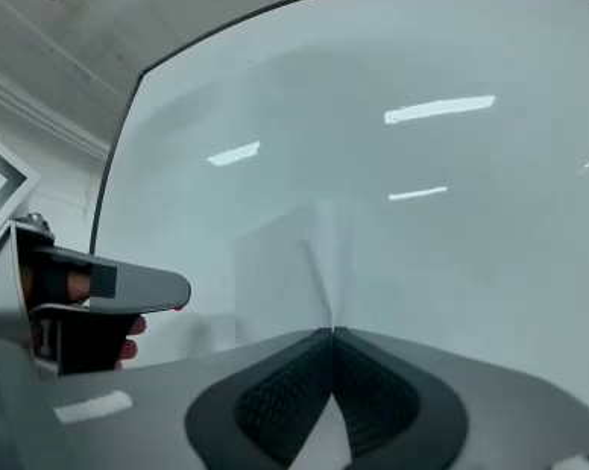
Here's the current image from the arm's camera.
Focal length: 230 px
**As seen in the photo, which lies farther from the camera: the spot at pixel (445, 28) or the spot at pixel (167, 78)?
A. the spot at pixel (167, 78)
B. the spot at pixel (445, 28)**
A. the spot at pixel (167, 78)

**What's the distance to the spot at pixel (298, 58) from the camera position?
A. 0.47m
B. 0.90m
C. 0.24m**
C. 0.24m

**Please compare the spot at pixel (175, 346) and the spot at pixel (181, 282) and say which is nearer to the camera.
A. the spot at pixel (175, 346)
B. the spot at pixel (181, 282)**
B. the spot at pixel (181, 282)

**Give me the range from the camera to the spot at pixel (125, 253).
A. 0.09m
B. 0.29m
C. 0.16m**
B. 0.29m

**If you stretched a string from the spot at pixel (298, 58) straight to the spot at pixel (175, 346), how long would it be?
A. 0.66m
B. 0.37m**
B. 0.37m

